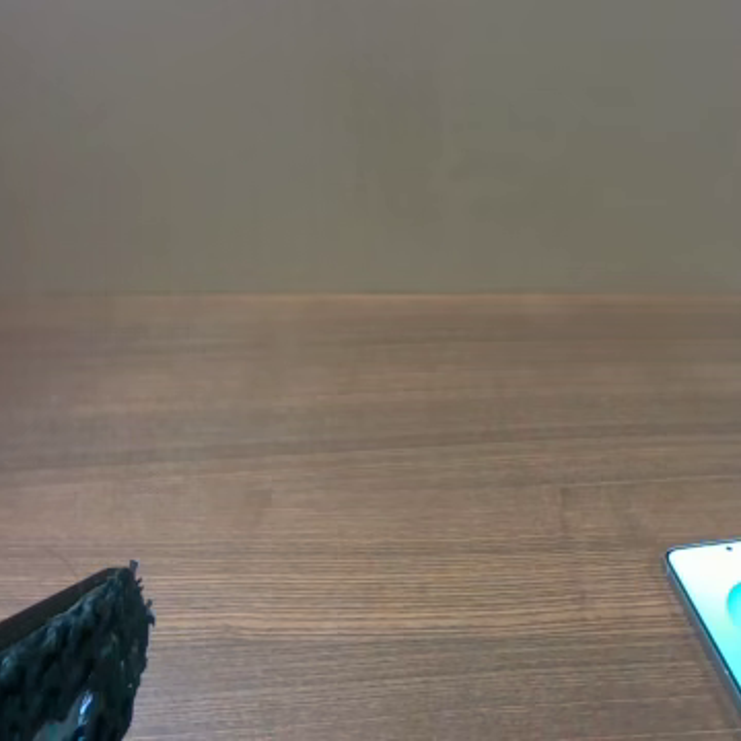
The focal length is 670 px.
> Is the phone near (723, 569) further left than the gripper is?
no
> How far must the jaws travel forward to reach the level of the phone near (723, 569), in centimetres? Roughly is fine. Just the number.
18
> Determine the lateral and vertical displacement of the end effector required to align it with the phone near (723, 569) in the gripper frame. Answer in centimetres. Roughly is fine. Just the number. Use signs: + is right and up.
(12, -16)
